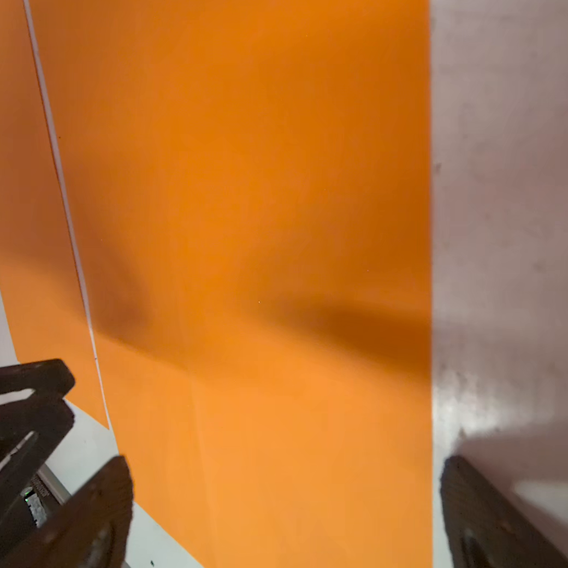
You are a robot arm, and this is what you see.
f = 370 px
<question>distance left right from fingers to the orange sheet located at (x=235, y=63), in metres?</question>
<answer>0.019 metres left</answer>
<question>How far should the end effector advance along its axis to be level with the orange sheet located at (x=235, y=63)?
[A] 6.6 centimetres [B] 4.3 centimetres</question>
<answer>A</answer>
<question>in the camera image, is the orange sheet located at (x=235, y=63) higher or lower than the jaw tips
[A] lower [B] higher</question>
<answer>B</answer>
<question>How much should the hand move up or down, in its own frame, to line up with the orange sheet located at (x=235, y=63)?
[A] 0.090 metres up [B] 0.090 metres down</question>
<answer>A</answer>
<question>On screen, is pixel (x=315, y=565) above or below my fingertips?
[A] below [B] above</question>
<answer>A</answer>
